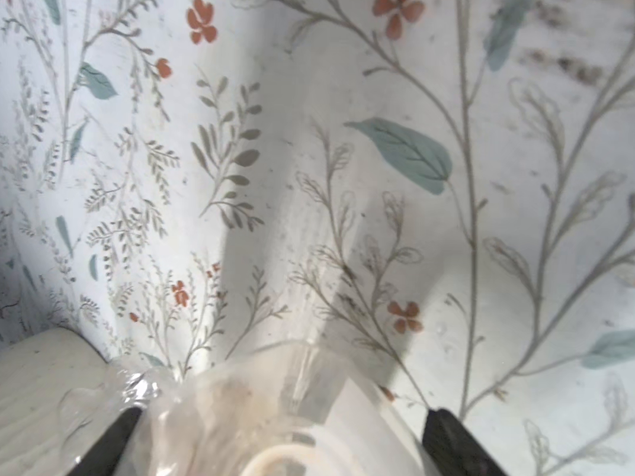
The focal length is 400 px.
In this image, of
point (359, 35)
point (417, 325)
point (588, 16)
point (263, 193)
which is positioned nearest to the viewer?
point (588, 16)

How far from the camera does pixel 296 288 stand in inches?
6.30

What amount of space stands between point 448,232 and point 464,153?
0.072 ft

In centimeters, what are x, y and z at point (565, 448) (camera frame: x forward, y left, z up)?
(11.9, -6.7, -5.3)

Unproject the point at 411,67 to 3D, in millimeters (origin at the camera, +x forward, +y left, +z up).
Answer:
(107, -25, 44)

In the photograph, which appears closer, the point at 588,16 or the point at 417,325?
the point at 588,16

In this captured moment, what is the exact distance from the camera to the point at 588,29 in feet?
0.279

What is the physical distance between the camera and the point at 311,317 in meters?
0.160

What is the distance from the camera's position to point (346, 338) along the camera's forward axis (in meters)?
0.153

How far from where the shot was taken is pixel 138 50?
17.0 centimetres

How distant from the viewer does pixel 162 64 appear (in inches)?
6.45

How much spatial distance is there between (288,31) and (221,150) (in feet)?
0.178

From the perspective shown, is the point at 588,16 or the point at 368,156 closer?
the point at 588,16

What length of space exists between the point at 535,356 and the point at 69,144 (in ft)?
0.847

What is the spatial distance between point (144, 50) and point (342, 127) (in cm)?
10.5

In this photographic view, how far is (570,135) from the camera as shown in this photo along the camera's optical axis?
0.093 m

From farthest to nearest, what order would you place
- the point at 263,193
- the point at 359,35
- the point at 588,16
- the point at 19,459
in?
the point at 19,459 > the point at 263,193 > the point at 359,35 > the point at 588,16

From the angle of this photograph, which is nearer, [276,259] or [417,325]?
[417,325]

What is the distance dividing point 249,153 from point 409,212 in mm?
66

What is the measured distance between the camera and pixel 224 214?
0.560 ft

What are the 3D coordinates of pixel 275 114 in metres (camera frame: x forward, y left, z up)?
(0.139, 0.016, 0.042)

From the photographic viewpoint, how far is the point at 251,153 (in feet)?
0.495

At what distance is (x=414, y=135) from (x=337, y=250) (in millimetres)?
47
